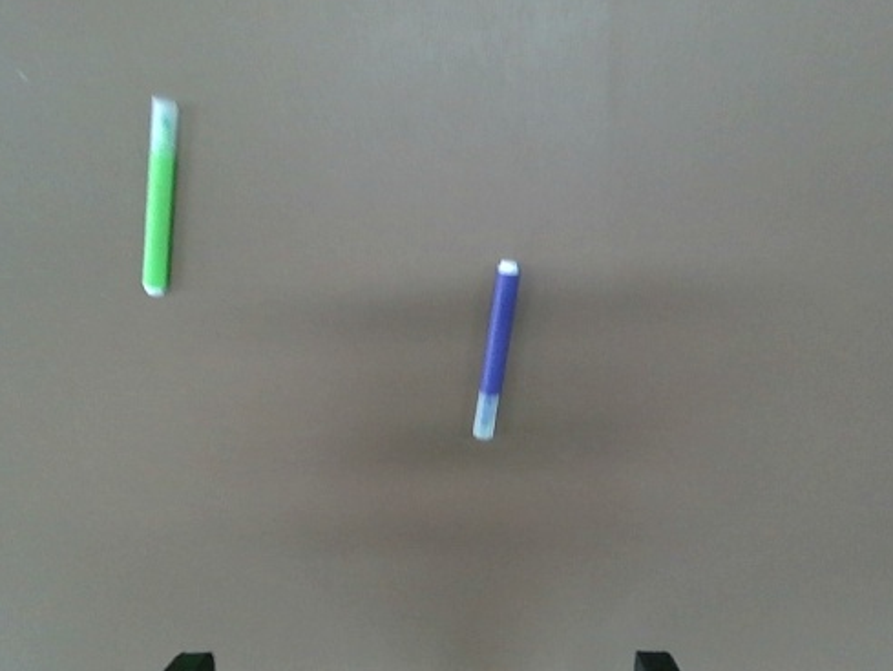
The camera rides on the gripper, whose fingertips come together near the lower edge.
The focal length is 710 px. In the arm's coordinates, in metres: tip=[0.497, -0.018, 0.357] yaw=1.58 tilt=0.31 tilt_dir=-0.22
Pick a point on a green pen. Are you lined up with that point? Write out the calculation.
Green pen: at (163, 128)
Spot straight below the gripper: (490, 296)
Gap right in the picture ≈ -0.214 m
Gap up in the picture ≈ 0.114 m
Picture right, in the arm's axes = (cos(yaw), sin(yaw)) = (cos(1.58), sin(1.58)) = (-0.009, 1.000)
Picture up, in the arm's axes = (-sin(yaw), cos(yaw)) = (-1.000, -0.009)
Move = gap right * picture right + gap up * picture up = -0.214 * (-0.009, 1.000) + 0.114 * (-1.000, -0.009) = (-0.112, -0.215) m
Target = tip + move = (0.497, -0.018) + (-0.112, -0.215) = (0.385, -0.233) m
Length of the move = sqrt((-0.112)^2 + (-0.215)^2) = 0.242 m
Lined up (within 0.02 m)? 0.242 >= 0.02, so no
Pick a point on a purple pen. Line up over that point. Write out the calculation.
Purple pen: at (508, 269)
Spot straight below the gripper: (490, 296)
Gap right in the picture ≈ 0.012 m
Gap up in the picture ≈ 0.020 m
Picture right, in the arm's axes = (cos(yaw), sin(yaw)) = (cos(1.58), sin(1.58)) = (-0.009, 1.000)
Picture up, in the arm's axes = (-sin(yaw), cos(yaw)) = (-1.000, -0.009)
Move = gap right * picture right + gap up * picture up = 0.012 * (-0.009, 1.000) + 0.020 * (-1.000, -0.009) = (-0.020, 0.012) m
Target = tip + move = (0.497, -0.018) + (-0.020, 0.012) = (0.477, -0.006) m
Length of the move = sqrt((-0.020)^2 + 0.012^2) = 0.023 m
Already lined up (within 0.02 m)? 0.023 >= 0.02, so no
